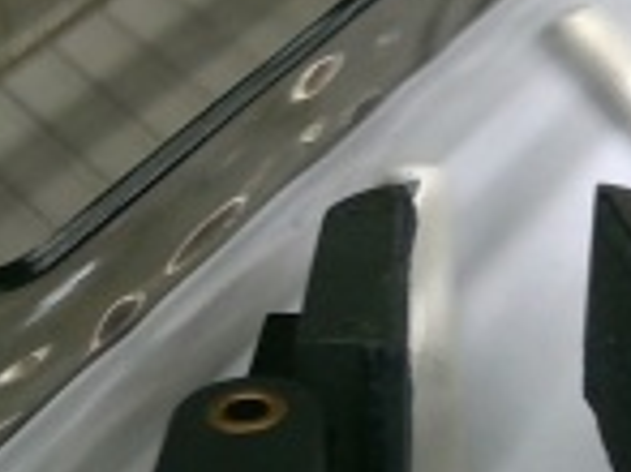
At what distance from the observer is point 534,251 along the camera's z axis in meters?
0.14

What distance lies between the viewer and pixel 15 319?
109mm

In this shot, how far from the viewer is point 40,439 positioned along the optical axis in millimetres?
129

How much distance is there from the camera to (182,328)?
0.445 feet

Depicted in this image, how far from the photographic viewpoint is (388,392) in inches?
2.86

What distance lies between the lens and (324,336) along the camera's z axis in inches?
2.89

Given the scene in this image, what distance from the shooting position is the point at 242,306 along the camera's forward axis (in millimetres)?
137

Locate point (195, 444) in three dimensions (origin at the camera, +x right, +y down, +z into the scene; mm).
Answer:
(-8, 14, 66)

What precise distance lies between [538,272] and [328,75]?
4.3 cm

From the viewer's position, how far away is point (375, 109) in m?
0.15

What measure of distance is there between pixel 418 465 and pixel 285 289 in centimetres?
3.2

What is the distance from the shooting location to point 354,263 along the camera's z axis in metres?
0.08

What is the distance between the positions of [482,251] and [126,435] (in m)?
0.06

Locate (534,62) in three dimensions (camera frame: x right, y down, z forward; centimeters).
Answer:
(3.8, -3.0, 15.5)

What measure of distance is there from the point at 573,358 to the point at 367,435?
2.67 inches

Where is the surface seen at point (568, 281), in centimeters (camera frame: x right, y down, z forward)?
(3.8, 0.7, 13.8)

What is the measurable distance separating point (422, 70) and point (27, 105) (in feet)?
0.20

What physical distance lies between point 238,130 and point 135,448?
0.147 feet
